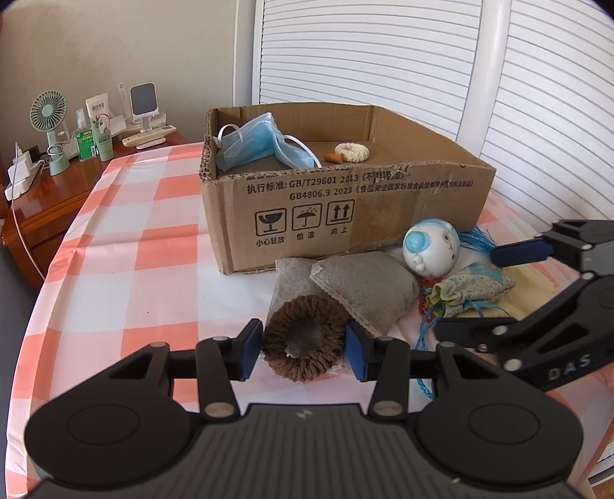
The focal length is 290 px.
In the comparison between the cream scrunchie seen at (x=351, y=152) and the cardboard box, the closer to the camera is the cardboard box.
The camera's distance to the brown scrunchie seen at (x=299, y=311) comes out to 5 in.
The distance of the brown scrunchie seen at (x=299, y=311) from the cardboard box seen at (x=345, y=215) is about 3 in.
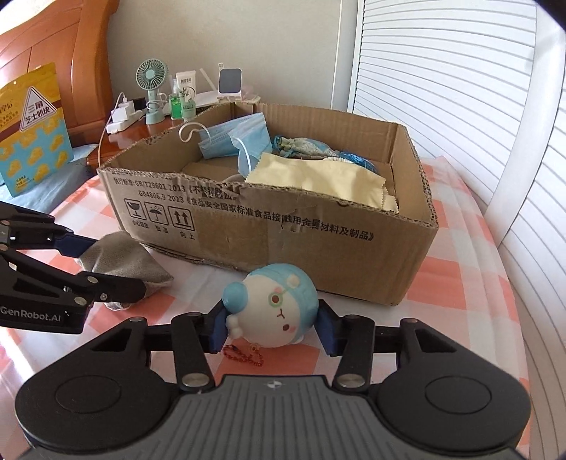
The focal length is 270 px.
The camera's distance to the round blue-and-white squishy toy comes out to 5 in.
